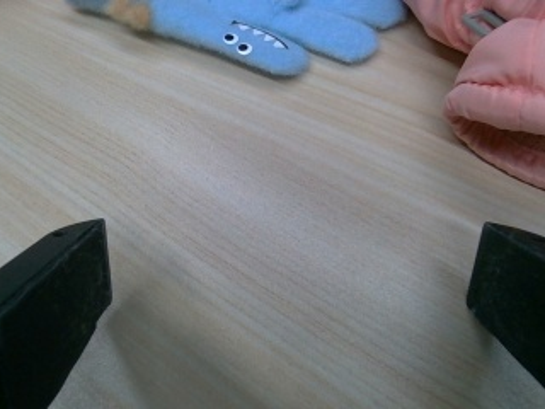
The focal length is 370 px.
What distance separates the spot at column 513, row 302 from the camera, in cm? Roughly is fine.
6 cm

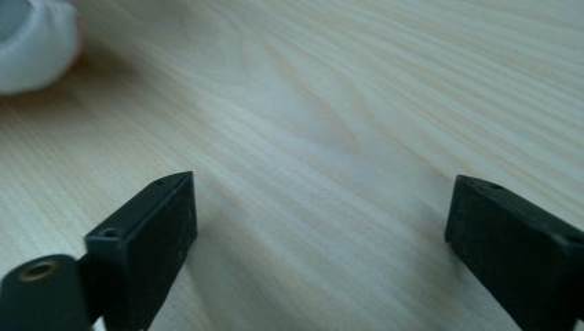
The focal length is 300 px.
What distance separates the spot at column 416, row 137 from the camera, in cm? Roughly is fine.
12 cm

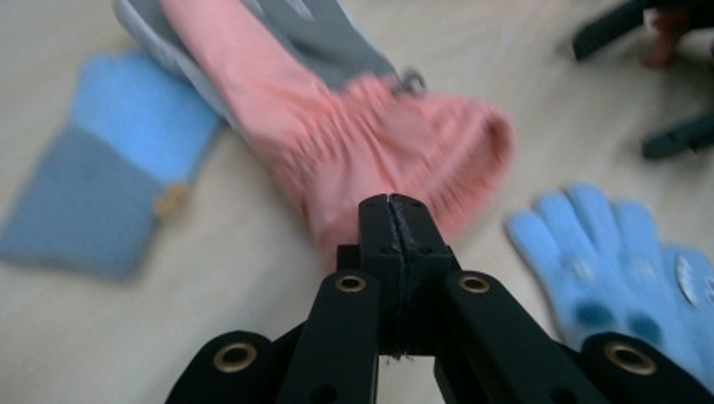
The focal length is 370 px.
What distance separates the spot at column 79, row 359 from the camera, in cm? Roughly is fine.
14 cm

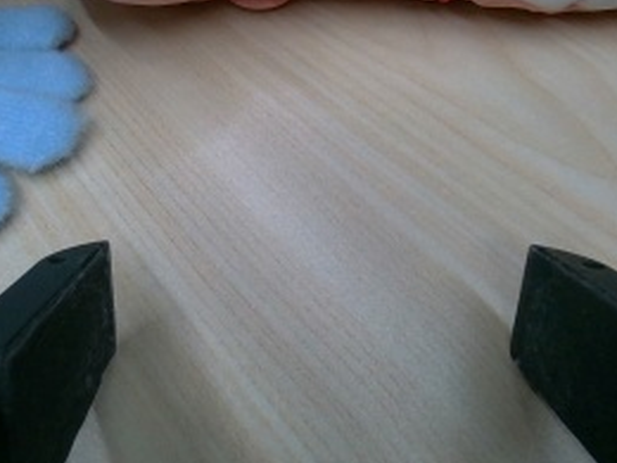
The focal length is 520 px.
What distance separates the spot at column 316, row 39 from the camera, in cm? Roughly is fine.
15 cm

